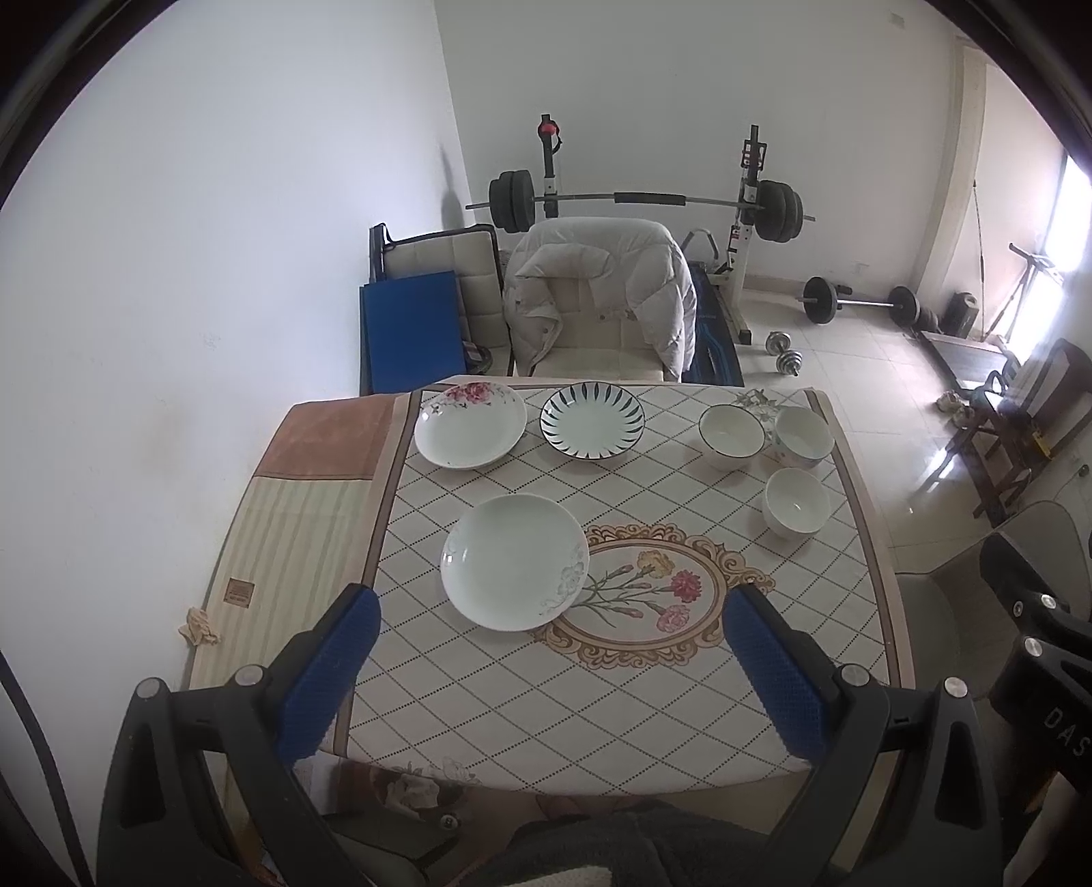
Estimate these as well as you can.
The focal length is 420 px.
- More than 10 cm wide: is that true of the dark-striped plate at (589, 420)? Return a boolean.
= True
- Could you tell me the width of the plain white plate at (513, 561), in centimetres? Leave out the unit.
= 20.9
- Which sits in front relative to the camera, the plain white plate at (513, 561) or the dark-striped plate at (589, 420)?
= plain white plate
